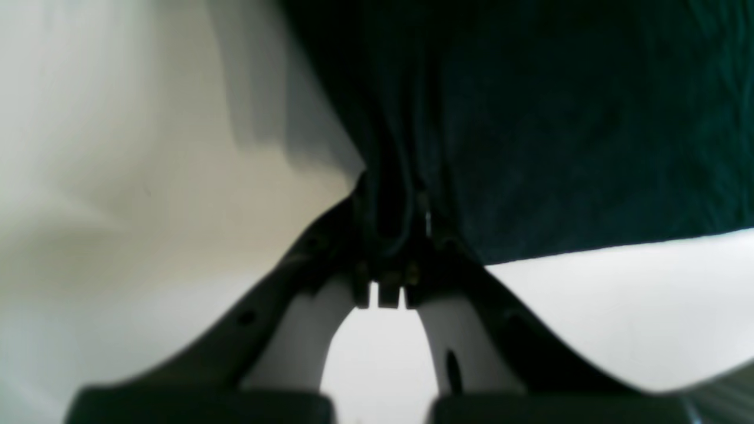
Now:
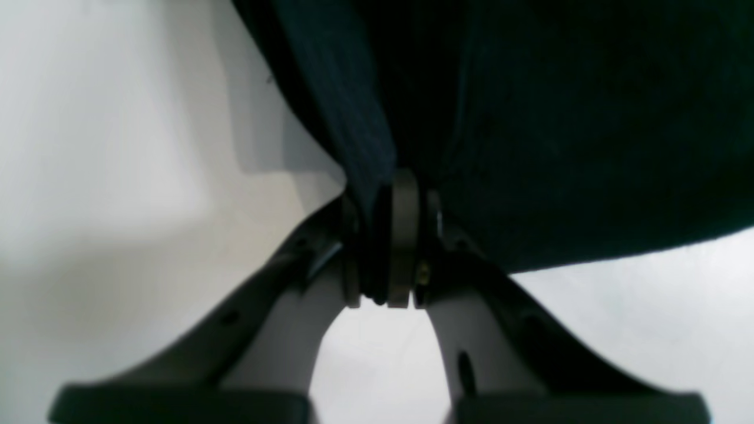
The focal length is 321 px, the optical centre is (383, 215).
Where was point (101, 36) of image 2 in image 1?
out of view
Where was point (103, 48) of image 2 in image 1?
out of view
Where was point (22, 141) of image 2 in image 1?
out of view
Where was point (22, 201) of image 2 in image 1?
out of view
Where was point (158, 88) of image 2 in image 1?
out of view
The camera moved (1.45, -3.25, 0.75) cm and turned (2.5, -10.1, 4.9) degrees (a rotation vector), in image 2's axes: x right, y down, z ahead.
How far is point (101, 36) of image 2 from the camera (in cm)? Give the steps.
In image 1: out of view, so can't triangulate
Estimated depth ≈ 12.8 cm
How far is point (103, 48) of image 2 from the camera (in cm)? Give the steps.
In image 1: out of view, so can't triangulate
Estimated depth ≈ 12.8 cm
